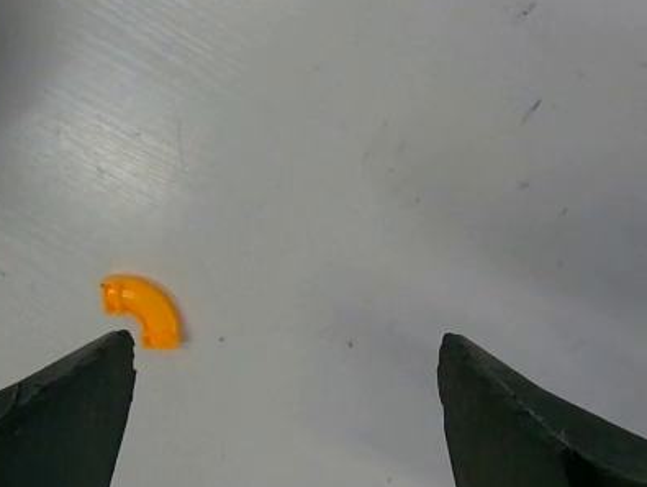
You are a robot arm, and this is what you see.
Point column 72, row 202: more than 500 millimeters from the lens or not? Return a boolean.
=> False
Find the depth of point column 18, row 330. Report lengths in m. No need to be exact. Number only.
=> 0.30
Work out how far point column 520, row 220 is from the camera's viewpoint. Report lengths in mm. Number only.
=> 265
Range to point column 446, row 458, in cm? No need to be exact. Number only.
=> 30
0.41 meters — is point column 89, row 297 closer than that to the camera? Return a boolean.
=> True
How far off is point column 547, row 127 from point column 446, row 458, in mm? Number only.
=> 154
